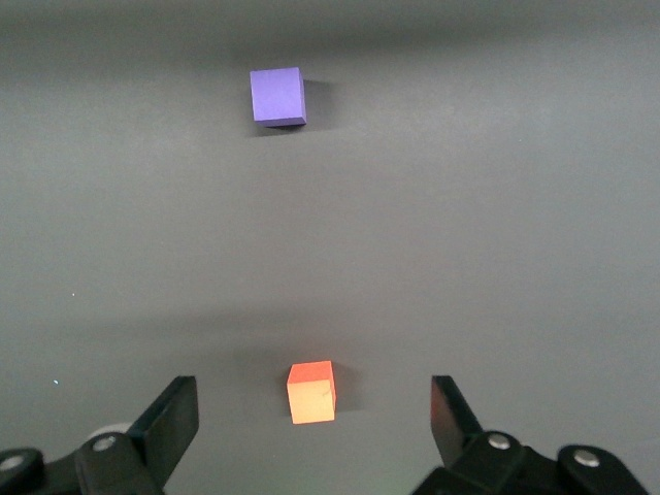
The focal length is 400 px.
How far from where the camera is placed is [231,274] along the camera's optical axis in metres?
0.595

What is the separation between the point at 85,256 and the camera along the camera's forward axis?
1.958 ft

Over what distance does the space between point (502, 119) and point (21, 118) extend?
0.681 metres

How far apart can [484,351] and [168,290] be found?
486 millimetres

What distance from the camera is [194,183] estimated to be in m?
0.575

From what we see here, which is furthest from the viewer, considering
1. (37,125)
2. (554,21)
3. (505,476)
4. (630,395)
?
(630,395)

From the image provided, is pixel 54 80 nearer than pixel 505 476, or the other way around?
pixel 505 476

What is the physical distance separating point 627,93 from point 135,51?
67.6 cm

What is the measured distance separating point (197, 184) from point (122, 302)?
21.9 centimetres

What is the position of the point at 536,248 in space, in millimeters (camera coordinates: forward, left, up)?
(575, -295, 2)

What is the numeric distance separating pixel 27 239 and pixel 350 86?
53.0 centimetres

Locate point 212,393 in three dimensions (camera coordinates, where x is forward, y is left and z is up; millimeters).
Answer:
(627, 189, -228)

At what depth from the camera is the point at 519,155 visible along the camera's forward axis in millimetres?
555

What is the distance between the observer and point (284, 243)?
23.02 inches

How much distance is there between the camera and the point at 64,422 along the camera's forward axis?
0.644 meters

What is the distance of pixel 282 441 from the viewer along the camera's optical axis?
637 millimetres

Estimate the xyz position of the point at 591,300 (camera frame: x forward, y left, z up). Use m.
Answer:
(0.585, -0.382, -0.076)

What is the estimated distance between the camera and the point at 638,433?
61.7cm

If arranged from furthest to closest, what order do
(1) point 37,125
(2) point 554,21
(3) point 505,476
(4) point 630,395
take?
(4) point 630,395 > (1) point 37,125 > (2) point 554,21 > (3) point 505,476

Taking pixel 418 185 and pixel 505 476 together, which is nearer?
pixel 505 476

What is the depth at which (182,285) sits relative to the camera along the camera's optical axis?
0.600m

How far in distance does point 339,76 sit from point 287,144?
117 mm

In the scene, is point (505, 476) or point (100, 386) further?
point (100, 386)
